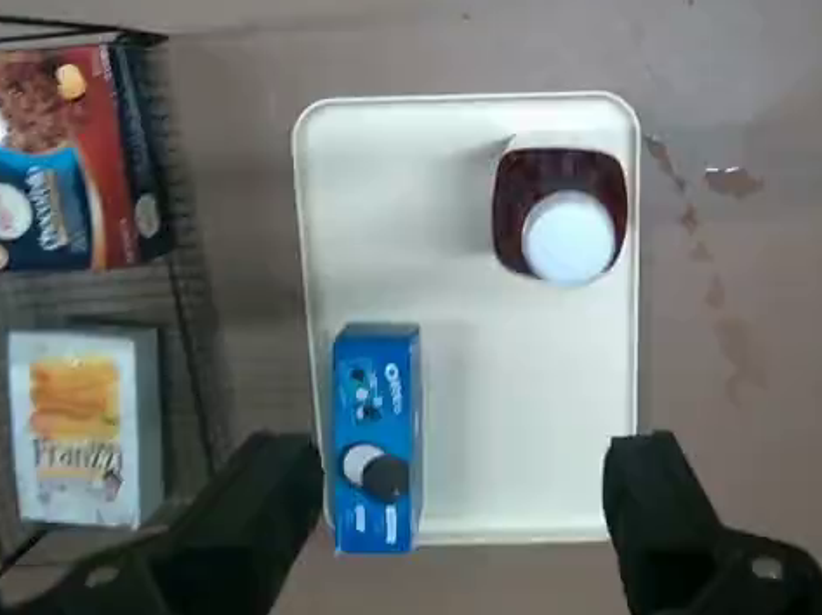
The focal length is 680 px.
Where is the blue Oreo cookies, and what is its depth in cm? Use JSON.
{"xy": [372, 435], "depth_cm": 51.2}
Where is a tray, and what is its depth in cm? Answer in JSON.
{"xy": [468, 195], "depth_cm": 53.6}
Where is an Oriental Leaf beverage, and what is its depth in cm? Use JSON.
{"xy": [556, 214], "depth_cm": 28.7}
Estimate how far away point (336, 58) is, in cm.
51.6
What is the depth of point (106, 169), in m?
0.47
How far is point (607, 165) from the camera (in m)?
0.35
